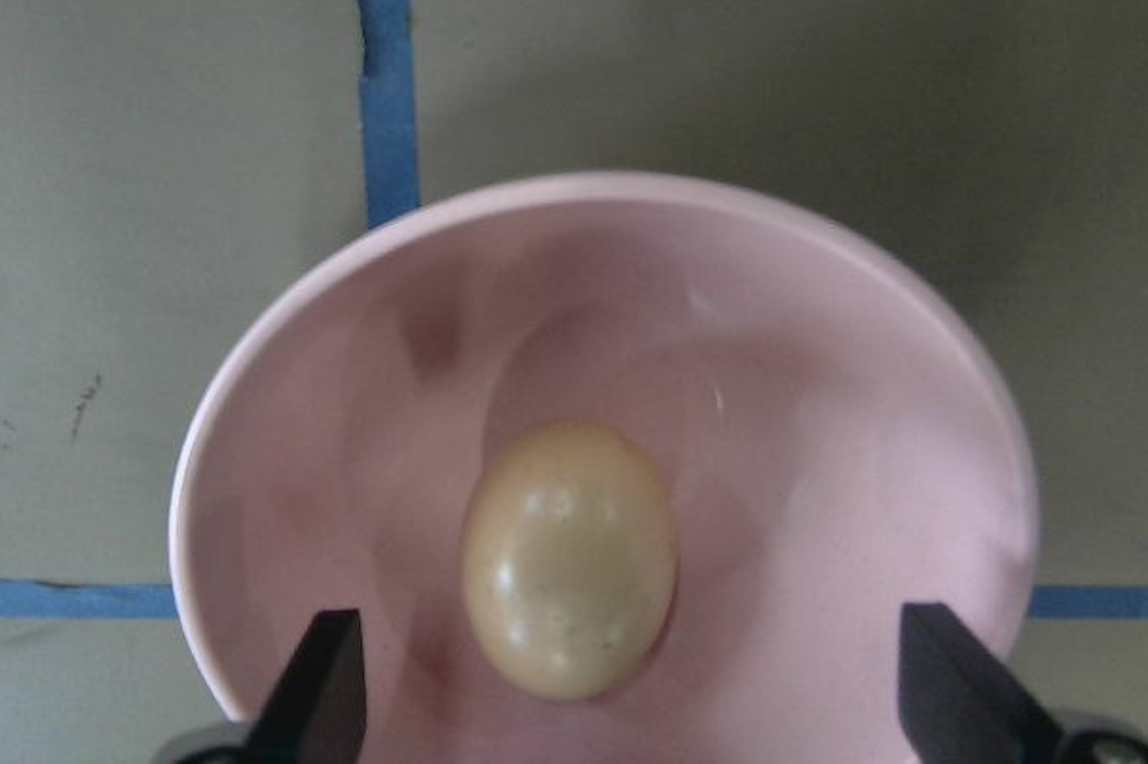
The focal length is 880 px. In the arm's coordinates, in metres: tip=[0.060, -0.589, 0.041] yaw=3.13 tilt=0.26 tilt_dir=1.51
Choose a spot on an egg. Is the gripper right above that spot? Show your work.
Egg: pixel (570, 531)
Going straight down, the gripper lands at: (619, 588)
Error right in the image ≈ -0.010 m
Error up in the image ≈ 0.012 m
Image right, in the arm's axes = (cos(yaw), sin(yaw)) = (cos(3.13), sin(3.13)) = (-1.000, 0.012)
Image up, in the arm's axes = (-sin(yaw), cos(yaw)) = (-0.012, -1.000)
Move = error right × image right + error up × image up = -0.010 × (-1.000, 0.012) + 0.012 × (-0.012, -1.000) = (0.010, -0.012) m
Goal = tip + move = (0.060, -0.589) + (0.010, -0.012) = (0.070, -0.601) m
Length of the move = √(0.010² + (-0.012)²) = 0.016 m
Lined up (within 0.02 m)? 0.016 < 0.02, so yes
